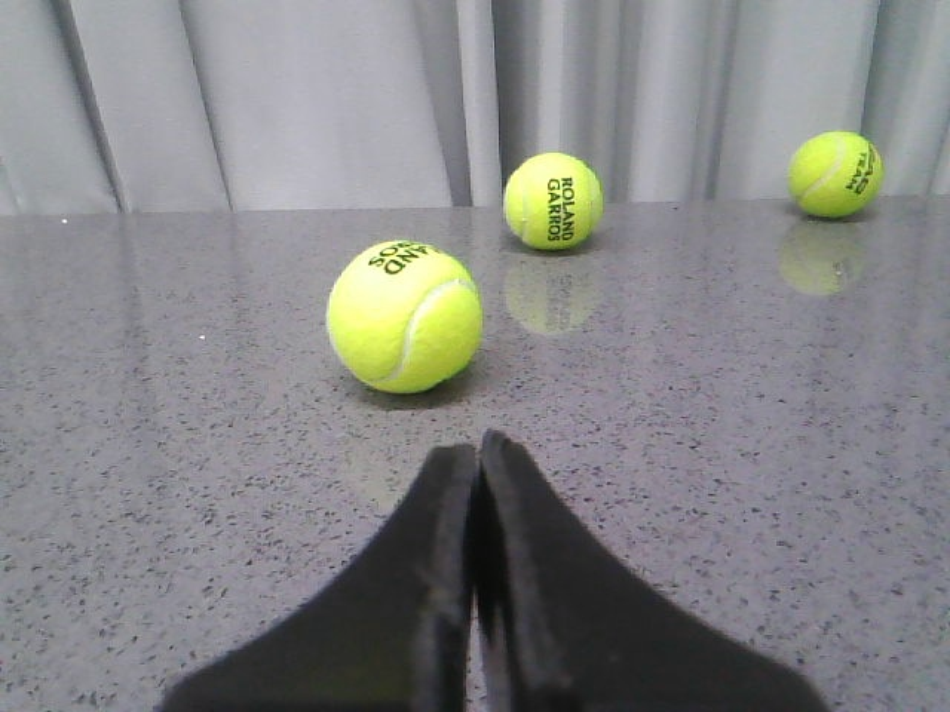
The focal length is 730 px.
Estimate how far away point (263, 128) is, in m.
0.62
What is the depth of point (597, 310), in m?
0.42
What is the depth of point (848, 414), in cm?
30.3
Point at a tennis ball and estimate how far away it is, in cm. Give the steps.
Position in the image: (404, 304)
Endpoints: (327, 316), (481, 316)
Apparent span = 481 - 327 = 154 px
Real span ≈ 6.7 cm
Distance = focal length * real span / apparent span = 730 * 6.7 / 154 = 31.8 cm
